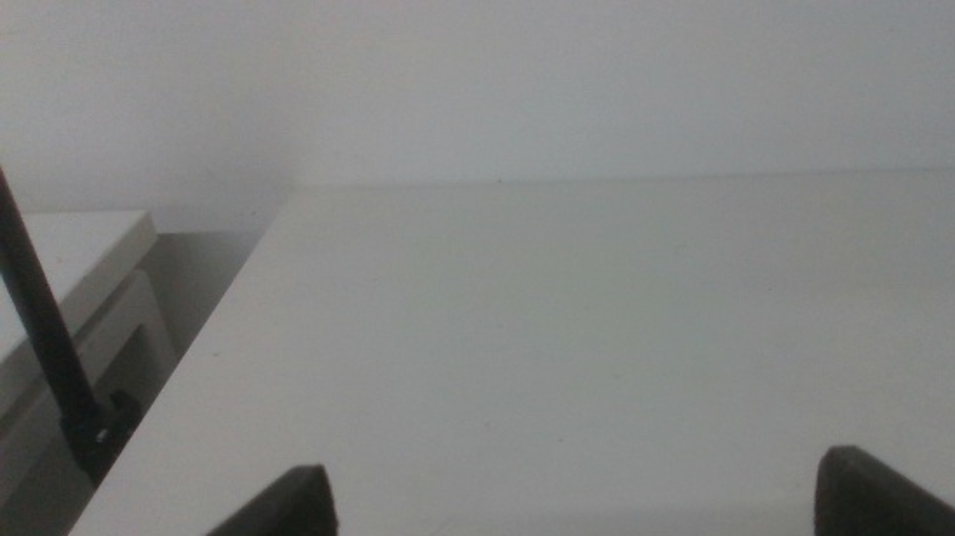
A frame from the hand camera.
dark rod position in the image: [49, 340]
